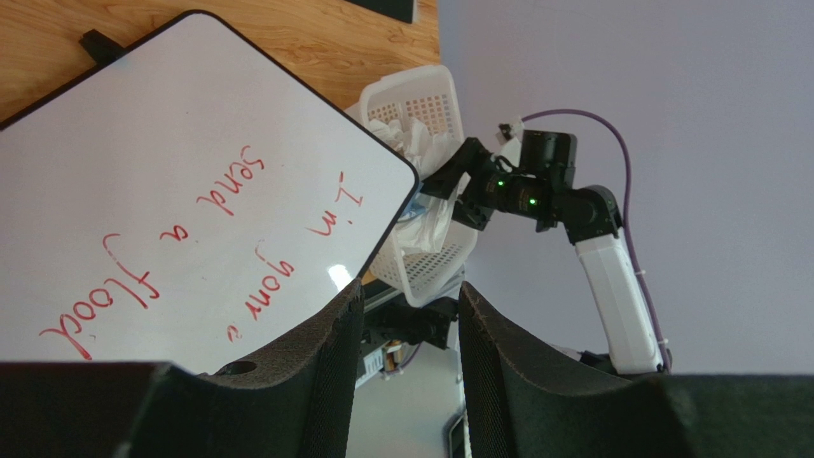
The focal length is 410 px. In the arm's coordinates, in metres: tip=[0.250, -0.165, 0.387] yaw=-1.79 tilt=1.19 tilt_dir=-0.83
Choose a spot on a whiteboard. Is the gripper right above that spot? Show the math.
Whiteboard: at (191, 191)
Where the gripper would land: (103, 252)
Error right in the picture ≈ 0.062 m
Error up in the picture ≈ 0.051 m
Picture right, in the arm's axes = (cos(yaw), sin(yaw)) = (cos(-1.79), sin(-1.79)) = (-0.217, -0.976)
Picture up, in the arm's axes = (-sin(yaw), cos(yaw)) = (0.976, -0.217)
Move = error right * picture right + error up * picture up = 0.062 * (-0.217, -0.976) + 0.051 * (0.976, -0.217) = (0.036, -0.072) m
Target = tip + move = (0.250, -0.165) + (0.036, -0.072) = (0.286, -0.237) m
Length of the move = sqrt(0.036^2 + (-0.072)^2) = 0.080 m
Lined up (within 0.02 m)? 0.080 >= 0.02, so no
